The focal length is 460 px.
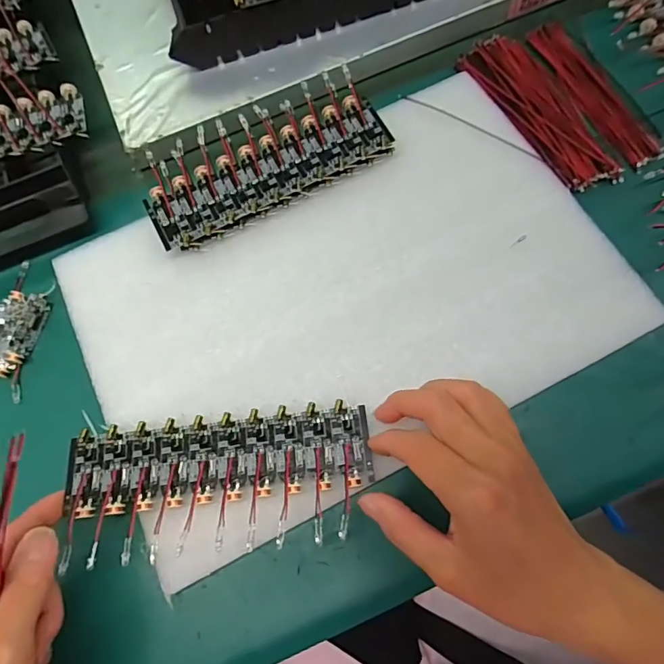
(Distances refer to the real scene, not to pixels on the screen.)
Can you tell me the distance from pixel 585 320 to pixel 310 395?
0.541ft

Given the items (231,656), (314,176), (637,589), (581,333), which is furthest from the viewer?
(314,176)

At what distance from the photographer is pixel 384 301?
28.2 cm

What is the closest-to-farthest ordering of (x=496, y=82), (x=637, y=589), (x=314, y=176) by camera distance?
(x=637, y=589) → (x=314, y=176) → (x=496, y=82)

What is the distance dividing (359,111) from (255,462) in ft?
0.774

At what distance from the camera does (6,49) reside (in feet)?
1.109

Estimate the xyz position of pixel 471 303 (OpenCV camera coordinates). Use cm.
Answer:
(8.5, -1.7, 28.1)

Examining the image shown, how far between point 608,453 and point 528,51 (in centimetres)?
28.5

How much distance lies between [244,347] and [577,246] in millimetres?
212

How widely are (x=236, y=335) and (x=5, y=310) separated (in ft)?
0.500

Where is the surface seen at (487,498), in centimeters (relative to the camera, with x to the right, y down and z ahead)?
(6.2, 6.6, 18.6)

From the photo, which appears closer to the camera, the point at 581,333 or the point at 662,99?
the point at 581,333

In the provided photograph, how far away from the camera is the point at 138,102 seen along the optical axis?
33.4cm

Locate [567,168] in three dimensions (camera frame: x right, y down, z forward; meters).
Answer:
(0.157, -0.109, 0.310)

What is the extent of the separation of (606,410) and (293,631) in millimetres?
209

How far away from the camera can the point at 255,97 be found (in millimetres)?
329

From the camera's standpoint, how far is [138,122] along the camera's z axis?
32.6 centimetres

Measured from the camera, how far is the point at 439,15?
0.347 meters

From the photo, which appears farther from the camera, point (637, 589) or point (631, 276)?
point (631, 276)

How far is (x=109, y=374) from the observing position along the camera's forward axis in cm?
27.4

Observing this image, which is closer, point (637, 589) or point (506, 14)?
point (637, 589)

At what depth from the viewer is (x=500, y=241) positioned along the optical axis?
0.293m

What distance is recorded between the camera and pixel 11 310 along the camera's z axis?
0.978ft
